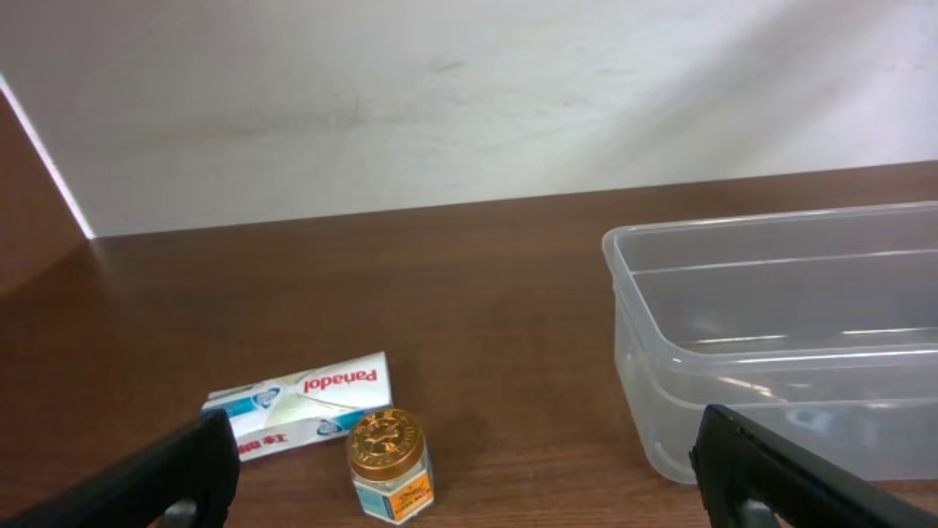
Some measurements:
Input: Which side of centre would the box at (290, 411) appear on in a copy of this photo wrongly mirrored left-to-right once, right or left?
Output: Right
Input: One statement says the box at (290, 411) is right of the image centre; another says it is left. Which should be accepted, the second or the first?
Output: The second
